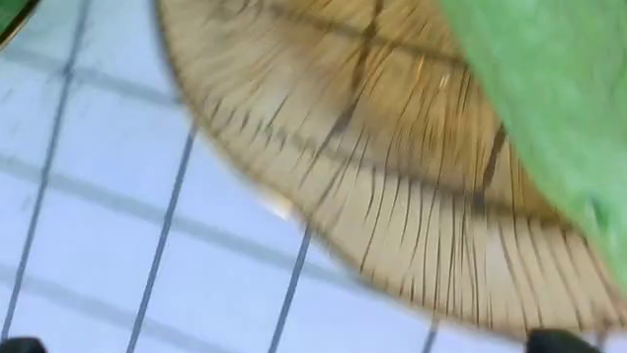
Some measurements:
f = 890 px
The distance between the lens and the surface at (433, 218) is 28.1 cm.
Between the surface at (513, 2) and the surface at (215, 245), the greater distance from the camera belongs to the surface at (215, 245).
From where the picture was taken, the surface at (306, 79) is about 28.5 cm away.
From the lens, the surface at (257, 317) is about 30.5 cm away.
